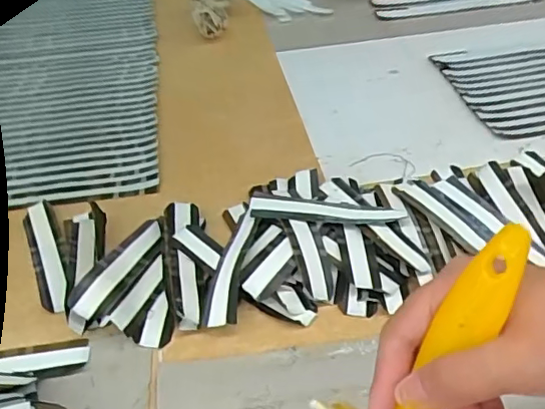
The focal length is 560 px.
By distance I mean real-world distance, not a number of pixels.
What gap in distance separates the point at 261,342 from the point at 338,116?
1.025 feet

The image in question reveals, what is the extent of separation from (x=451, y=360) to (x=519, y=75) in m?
0.560

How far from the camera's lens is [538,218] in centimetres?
50.3

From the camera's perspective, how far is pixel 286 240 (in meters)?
0.479

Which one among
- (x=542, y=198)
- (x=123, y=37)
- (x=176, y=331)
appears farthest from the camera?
(x=123, y=37)

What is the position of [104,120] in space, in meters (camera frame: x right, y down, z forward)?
(-0.198, -0.099, 0.662)

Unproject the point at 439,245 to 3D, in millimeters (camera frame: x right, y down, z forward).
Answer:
(147, 36, 494)

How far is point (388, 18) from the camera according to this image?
0.815m

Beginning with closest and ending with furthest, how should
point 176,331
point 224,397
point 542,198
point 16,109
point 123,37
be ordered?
point 224,397 < point 176,331 < point 542,198 < point 16,109 < point 123,37

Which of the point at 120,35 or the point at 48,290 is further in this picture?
the point at 120,35

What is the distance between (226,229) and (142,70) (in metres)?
0.319

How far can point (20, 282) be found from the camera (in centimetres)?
48.0

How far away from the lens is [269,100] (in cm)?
67.3

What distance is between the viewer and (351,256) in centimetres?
48.3

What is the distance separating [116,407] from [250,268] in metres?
0.143

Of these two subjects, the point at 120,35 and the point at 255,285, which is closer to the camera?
the point at 255,285

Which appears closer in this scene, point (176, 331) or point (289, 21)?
point (176, 331)

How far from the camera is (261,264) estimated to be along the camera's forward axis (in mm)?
459

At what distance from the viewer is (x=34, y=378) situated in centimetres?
41.5

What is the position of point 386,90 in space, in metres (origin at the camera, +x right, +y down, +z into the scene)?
(0.140, -0.140, 0.692)

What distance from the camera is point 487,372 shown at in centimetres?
22.0

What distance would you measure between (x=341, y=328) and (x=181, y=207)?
0.620 feet
